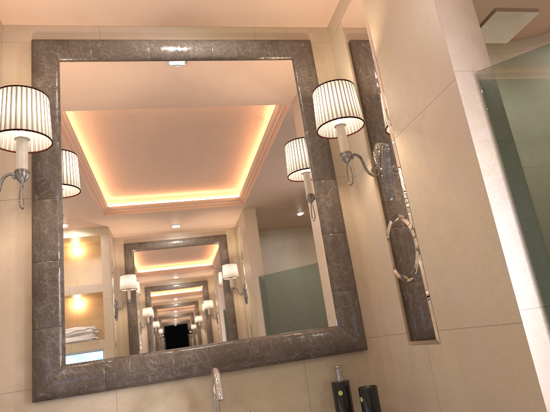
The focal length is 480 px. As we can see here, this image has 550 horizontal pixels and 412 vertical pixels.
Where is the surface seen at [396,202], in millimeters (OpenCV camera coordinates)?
(416, -12, 1637)

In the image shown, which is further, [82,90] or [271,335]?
[82,90]

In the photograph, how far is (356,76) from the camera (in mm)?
1877

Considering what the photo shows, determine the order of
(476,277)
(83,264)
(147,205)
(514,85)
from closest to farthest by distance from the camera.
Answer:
(476,277)
(83,264)
(147,205)
(514,85)

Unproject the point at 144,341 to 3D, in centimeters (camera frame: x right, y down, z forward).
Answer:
(-44, 46, 160)

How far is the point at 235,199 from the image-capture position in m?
1.81

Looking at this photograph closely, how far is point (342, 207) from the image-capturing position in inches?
75.2

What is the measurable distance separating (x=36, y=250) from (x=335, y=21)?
1494 millimetres

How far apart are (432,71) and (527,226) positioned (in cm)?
277

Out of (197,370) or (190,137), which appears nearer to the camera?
(197,370)

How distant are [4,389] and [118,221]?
2.07ft

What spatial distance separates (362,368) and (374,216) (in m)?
0.56

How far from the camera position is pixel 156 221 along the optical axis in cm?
173

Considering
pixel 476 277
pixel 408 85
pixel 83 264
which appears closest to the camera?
pixel 476 277

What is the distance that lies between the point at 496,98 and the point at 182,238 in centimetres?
327

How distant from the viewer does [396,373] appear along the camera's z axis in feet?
5.73

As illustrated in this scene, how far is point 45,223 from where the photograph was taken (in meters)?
1.63

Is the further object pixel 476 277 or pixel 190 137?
pixel 190 137

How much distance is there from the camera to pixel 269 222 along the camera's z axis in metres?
1.81

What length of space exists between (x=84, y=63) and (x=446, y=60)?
1339 millimetres

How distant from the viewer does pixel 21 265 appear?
1.61 meters

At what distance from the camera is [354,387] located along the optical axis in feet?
5.61

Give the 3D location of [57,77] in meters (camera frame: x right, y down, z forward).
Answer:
(-0.83, -0.49, 1.80)
